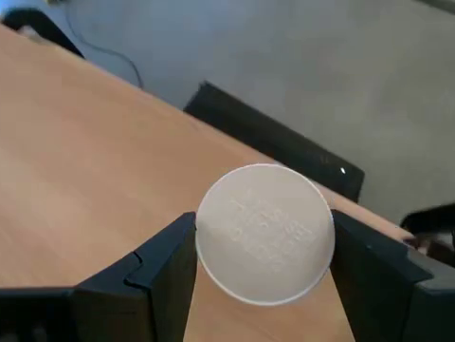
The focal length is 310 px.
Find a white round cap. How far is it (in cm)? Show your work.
Location: (264, 223)
Edge pixels: (264, 164), (264, 305)
Span in the image = 305 - 164 = 141 px
True span ~ 4.3 cm
Distance = focal length * true span / span in the image = 310 * 4.3 / 141 = 9.5 cm
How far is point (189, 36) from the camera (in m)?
1.366
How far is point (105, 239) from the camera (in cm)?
19.6
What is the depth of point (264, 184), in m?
0.100
